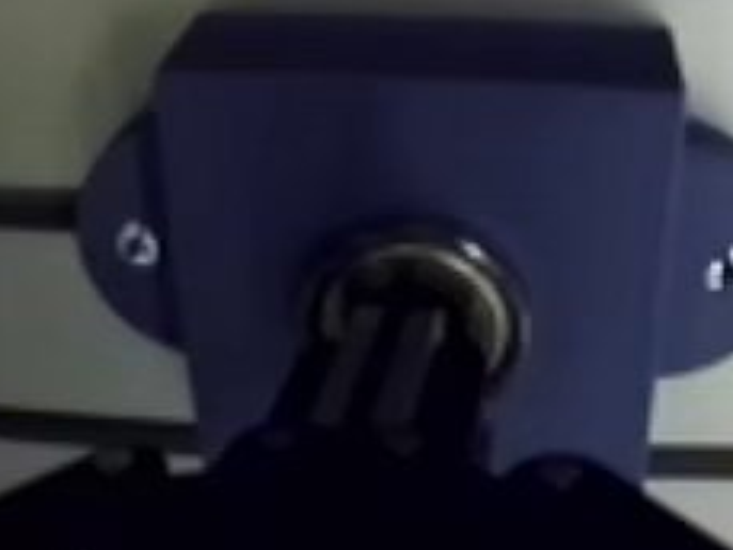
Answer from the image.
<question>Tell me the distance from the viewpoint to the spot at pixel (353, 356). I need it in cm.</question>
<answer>16.3 cm</answer>
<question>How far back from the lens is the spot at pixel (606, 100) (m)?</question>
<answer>0.165 m</answer>
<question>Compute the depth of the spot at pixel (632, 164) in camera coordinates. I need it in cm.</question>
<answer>16.9 cm</answer>
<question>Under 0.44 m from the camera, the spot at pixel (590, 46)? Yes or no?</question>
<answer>yes</answer>
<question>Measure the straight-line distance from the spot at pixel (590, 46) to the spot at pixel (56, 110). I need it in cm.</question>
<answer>9.1 cm</answer>
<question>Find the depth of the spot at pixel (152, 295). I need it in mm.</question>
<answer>208 mm</answer>
